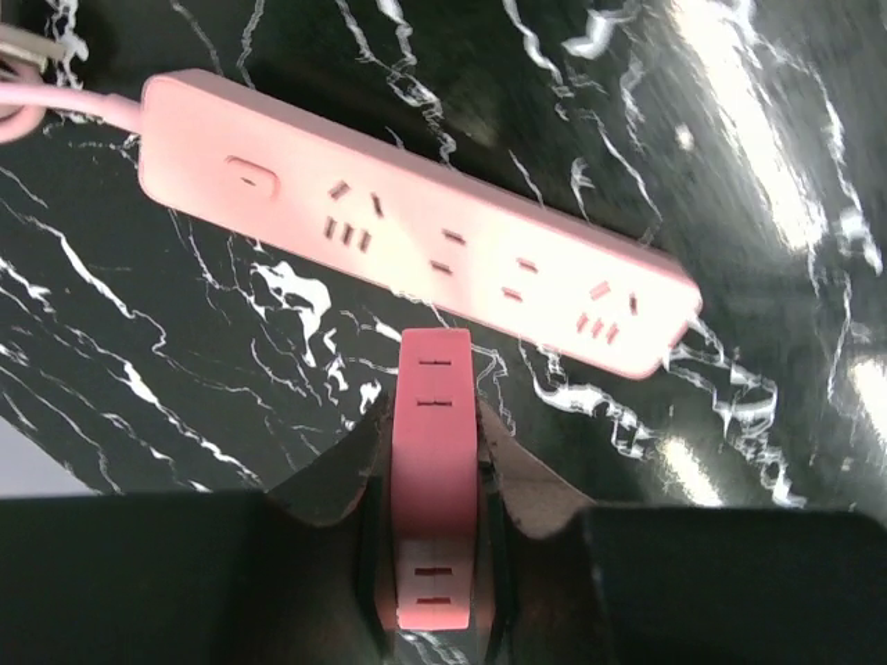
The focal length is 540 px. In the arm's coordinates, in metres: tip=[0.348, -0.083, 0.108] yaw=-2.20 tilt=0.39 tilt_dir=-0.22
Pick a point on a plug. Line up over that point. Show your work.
Plug: at (435, 395)
Where the gripper would land: (466, 311)
Offset right in the image ~ 0.005 m, after correcting for the viewing angle (in raw pixels, the point is left of the landing spot)
Offset up in the image ~ 0.024 m, after correcting for the viewing angle (in raw pixels, the point is below the landing spot)
Image right, in the arm's axes = (cos(yaw), sin(yaw)) = (cos(-2.20), sin(-2.20)) = (-0.589, -0.808)
Image up, in the arm's axes = (-sin(yaw), cos(yaw)) = (0.808, -0.589)
Move = offset right * image right + offset up * image up = 0.005 * (-0.589, -0.808) + 0.024 * (0.808, -0.589) = (0.016, -0.018) m
Goal = tip + move = (0.348, -0.083) + (0.016, -0.018) = (0.364, -0.101) m
Distance to move = sqrt(0.016**2 + (-0.018)**2) = 0.024 m
Lined up before moving (within 0.02 m)? 0.024 >= 0.02, so no
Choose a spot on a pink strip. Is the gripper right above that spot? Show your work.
Pink strip: at (416, 236)
Where the gripper would land: (466, 311)
Offset right in the image ~ -0.017 m
Offset up in the image ~ 0.028 m
Image right, in the arm's axes = (cos(yaw), sin(yaw)) = (cos(-2.20), sin(-2.20)) = (-0.589, -0.808)
Image up, in the arm's axes = (-sin(yaw), cos(yaw)) = (0.808, -0.589)
Move = offset right * image right + offset up * image up = -0.017 * (-0.589, -0.808) + 0.028 * (0.808, -0.589) = (0.033, -0.003) m
Goal = tip + move = (0.348, -0.083) + (0.033, -0.003) = (0.381, -0.086) m
Distance to move = sqrt(0.033**2 + (-0.003)**2) = 0.033 m
Lined up (within 0.02 m)? 0.033 >= 0.02, so no
